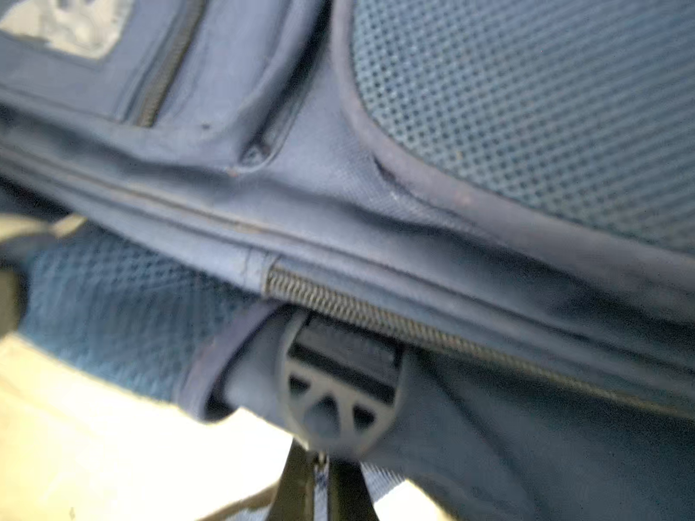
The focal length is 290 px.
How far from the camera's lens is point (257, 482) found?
12.9cm

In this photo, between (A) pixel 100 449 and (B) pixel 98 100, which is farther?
(A) pixel 100 449

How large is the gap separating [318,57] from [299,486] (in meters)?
0.087

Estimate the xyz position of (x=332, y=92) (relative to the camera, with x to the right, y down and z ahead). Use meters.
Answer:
(-0.003, -0.033, 0.061)

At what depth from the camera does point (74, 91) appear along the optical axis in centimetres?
6.5

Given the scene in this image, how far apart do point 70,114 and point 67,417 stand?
0.170 meters

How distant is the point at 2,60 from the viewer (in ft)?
0.222

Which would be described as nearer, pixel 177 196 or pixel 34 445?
pixel 177 196

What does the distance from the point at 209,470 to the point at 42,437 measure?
109 millimetres

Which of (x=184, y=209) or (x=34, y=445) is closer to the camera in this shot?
(x=184, y=209)

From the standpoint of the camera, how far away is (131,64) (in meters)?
0.065

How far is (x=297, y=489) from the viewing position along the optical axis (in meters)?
0.064

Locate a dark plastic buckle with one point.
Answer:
(340, 387)

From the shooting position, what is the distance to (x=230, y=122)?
5.9 centimetres

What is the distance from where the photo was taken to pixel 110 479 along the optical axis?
14.3cm

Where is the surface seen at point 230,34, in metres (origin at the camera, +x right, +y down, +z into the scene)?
(-0.025, -0.046, 0.062)

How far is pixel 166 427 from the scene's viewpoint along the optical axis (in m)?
0.140
